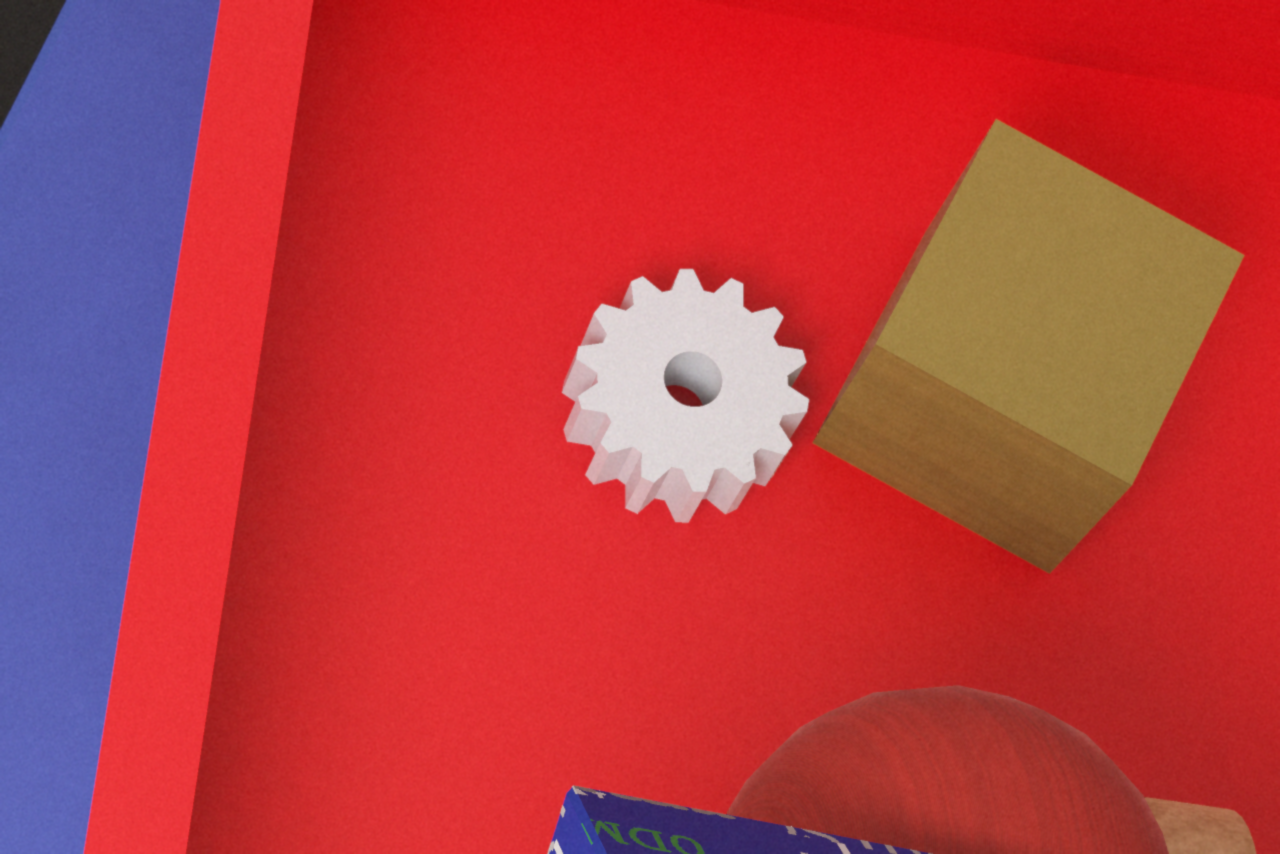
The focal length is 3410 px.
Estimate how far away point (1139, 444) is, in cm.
51.8
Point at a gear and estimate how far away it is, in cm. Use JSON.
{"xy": [698, 361], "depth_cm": 54.6}
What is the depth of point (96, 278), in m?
0.549
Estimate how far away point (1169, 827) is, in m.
0.501
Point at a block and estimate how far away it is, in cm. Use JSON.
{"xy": [1029, 349], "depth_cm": 52.1}
